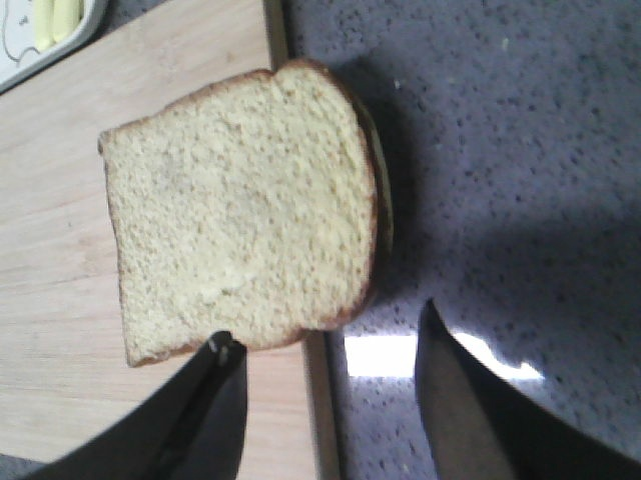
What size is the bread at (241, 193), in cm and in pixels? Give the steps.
True span ≈ 11.2 cm
Edges: (226, 80), (262, 348)
Span in pixels = √((262 − 226)² + (348 − 80)²) = 270 px
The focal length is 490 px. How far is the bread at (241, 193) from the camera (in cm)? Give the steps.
Distance from the camera = focal length × true span ÷ span in pixels = 490 × 11.2 ÷ 270 = 20.3 cm
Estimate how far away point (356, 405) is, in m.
0.211
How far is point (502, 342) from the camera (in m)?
0.180
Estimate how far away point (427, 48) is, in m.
0.199
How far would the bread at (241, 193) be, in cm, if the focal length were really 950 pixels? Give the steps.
Distance from the camera = focal length × true span ÷ span in pixels = 950 × 11.2 ÷ 270 = 39.4 cm
